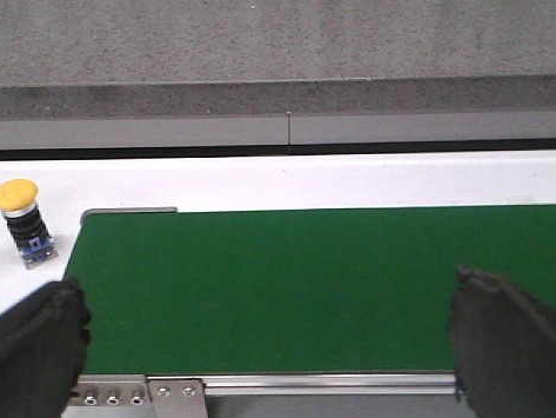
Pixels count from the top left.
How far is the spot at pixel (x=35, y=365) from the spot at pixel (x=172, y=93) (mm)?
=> About 518 mm apart.
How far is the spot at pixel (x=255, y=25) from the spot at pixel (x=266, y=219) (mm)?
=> About 308 mm apart.
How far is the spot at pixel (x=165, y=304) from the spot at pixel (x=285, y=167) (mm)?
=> About 263 mm apart.
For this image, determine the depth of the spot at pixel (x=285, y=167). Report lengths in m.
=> I'd say 0.622 m.
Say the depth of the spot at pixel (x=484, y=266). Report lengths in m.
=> It's roughly 0.419 m from the lens.
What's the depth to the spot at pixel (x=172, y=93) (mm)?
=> 584 mm from the camera.
